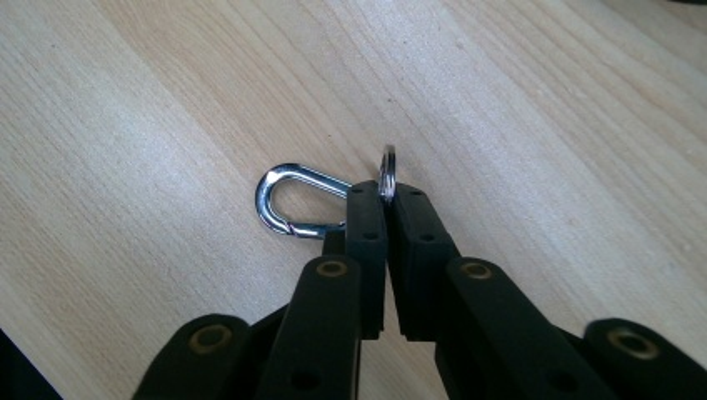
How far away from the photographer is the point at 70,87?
11.9 cm

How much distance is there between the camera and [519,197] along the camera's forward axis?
124 millimetres

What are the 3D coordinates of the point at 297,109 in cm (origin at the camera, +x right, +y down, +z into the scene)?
(-1.9, -3.0, 12.2)

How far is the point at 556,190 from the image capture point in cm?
12.4

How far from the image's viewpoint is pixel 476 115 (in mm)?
124

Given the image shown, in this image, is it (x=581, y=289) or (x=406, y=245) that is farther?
(x=581, y=289)

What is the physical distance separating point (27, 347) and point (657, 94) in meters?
0.229

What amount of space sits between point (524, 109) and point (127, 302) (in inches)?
5.83

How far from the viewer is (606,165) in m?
0.125

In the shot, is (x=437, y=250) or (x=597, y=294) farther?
(x=597, y=294)

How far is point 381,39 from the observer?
12.4 cm

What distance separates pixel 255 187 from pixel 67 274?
6.7cm

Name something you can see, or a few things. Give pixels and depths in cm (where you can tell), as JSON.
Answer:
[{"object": "thin metal split ring", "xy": [386, 174]}, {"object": "silver carabiner clip", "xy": [294, 200], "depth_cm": 12.1}]

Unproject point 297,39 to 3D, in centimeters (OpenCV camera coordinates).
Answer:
(-1.9, -5.5, 12.3)

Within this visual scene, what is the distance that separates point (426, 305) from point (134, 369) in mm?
101

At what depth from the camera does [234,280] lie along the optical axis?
0.119m

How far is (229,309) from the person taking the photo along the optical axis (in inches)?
4.68
